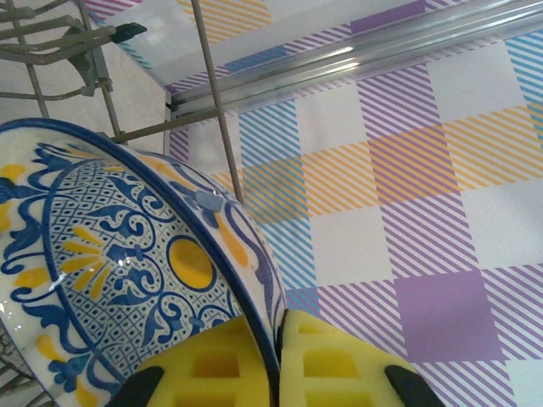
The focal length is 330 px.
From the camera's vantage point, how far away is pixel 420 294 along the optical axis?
362 millimetres

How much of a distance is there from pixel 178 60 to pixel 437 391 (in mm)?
494

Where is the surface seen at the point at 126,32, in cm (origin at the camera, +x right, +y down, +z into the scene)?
(-8.6, -10.6, 20.3)

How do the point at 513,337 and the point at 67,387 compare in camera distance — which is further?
the point at 513,337

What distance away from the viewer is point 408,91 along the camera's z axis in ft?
1.396

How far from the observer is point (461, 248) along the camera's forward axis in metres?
0.361

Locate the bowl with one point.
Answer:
[127,280]

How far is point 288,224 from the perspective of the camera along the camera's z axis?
1.420 ft

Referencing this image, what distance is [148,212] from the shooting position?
12.9 centimetres

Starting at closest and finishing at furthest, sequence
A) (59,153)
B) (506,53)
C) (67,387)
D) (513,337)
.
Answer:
(59,153) < (67,387) < (513,337) < (506,53)

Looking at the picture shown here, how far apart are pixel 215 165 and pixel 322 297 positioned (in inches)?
9.45

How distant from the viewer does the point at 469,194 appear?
1.219 ft

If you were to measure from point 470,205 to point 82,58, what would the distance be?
0.392m

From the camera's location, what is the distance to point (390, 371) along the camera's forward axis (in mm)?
61

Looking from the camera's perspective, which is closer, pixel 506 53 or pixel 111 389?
pixel 111 389

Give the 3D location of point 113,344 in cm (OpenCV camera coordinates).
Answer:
(-6.4, 5.8, 13.7)

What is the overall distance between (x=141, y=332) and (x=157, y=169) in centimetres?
9.5

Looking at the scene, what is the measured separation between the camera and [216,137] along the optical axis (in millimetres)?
505
